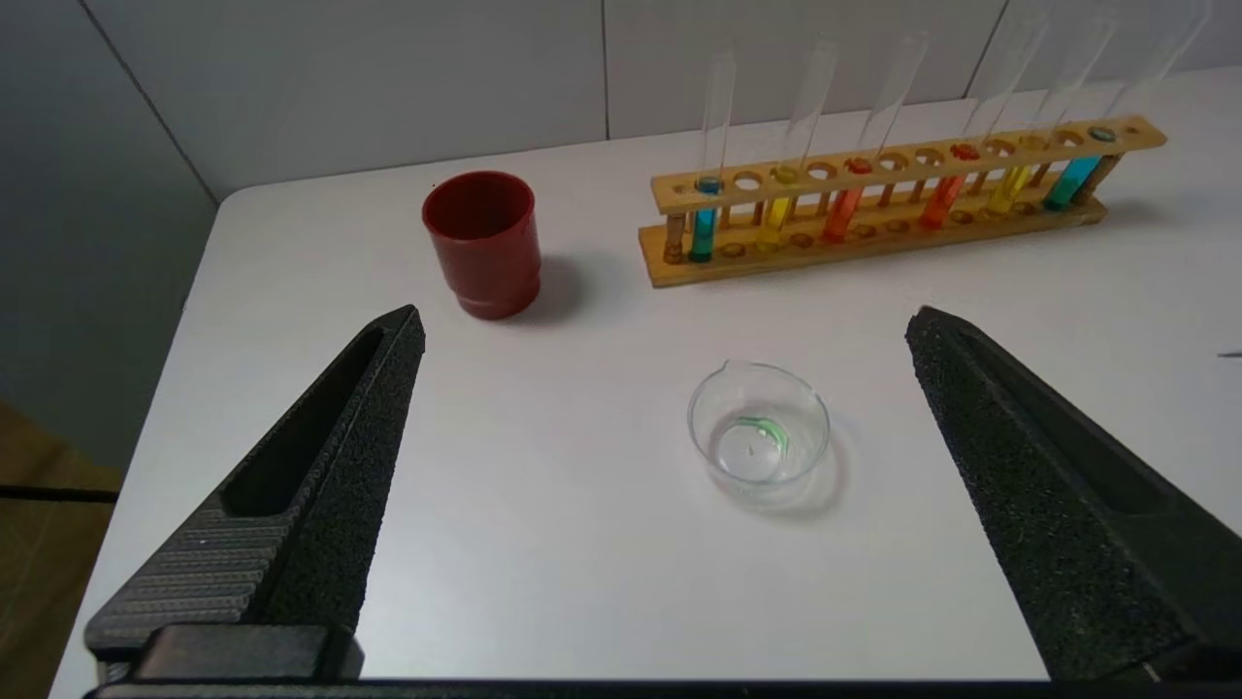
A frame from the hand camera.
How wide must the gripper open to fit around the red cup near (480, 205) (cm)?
7.2 centimetres.

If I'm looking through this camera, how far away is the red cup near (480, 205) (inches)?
19.5 inches.

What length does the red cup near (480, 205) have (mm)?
112 millimetres.

